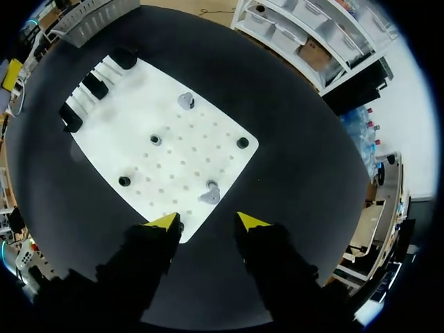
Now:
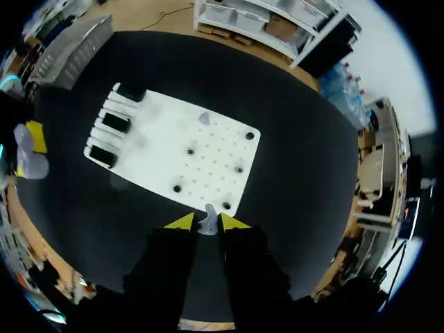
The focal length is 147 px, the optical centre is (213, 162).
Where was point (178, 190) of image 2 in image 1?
[125, 183]
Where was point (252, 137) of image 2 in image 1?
[245, 145]
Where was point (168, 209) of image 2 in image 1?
[112, 202]
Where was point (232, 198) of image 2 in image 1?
[191, 218]
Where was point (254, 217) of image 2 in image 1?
[217, 252]
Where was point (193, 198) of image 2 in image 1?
[141, 201]
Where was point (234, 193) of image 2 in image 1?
[196, 213]
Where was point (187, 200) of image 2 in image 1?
[133, 201]
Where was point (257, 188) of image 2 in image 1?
[232, 216]
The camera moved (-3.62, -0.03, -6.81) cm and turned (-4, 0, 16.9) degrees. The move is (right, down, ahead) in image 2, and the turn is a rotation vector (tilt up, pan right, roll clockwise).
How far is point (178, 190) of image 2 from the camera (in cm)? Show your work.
Match in image 1: (125, 183)
Lens distortion: too large to triangulate
Depth by eye ≈ 21.0 cm
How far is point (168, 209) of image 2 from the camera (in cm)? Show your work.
Match in image 1: (112, 202)
Lens distortion: too large to triangulate
Depth by eye ≈ 22.1 cm
